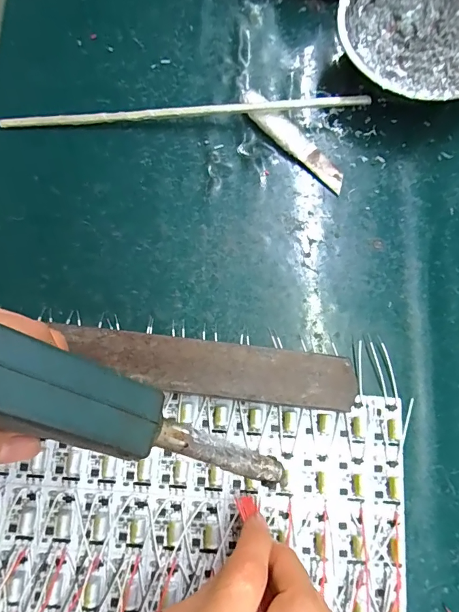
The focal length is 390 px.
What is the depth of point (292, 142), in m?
0.294
